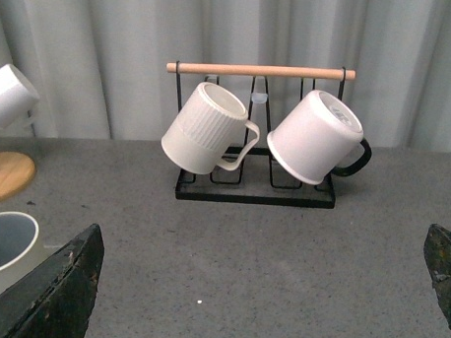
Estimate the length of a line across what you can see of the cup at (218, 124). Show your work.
True size ≈ 11.6 cm
Edges: (187, 170), (237, 98)
Size in the image = √((237 - 187)² + (170 - 98)²) = 88 px
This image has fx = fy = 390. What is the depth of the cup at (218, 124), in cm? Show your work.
Distance from the camera = focal length × true size / size in the image = 390 × 11.6 / 88 = 51.4 cm
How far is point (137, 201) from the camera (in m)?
0.56
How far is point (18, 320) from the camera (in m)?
0.07
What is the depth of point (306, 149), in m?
0.47
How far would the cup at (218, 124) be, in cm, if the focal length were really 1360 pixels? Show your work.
Distance from the camera = focal length × true size / size in the image = 1360 × 11.6 / 88 = 179.3 cm
